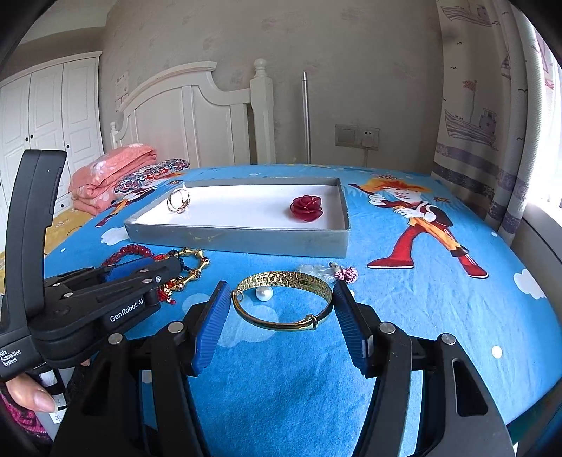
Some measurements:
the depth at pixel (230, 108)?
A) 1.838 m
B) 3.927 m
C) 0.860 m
C) 0.860 m
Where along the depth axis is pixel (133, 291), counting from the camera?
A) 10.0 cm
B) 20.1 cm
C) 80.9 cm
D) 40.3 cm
A) 10.0 cm
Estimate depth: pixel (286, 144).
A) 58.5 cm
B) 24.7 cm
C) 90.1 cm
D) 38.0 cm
C) 90.1 cm
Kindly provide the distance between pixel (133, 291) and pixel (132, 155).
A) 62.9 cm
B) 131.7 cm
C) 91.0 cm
B) 131.7 cm
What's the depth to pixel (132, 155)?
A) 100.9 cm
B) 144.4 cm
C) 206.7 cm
A) 100.9 cm
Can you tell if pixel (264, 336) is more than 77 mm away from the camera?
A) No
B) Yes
B) Yes
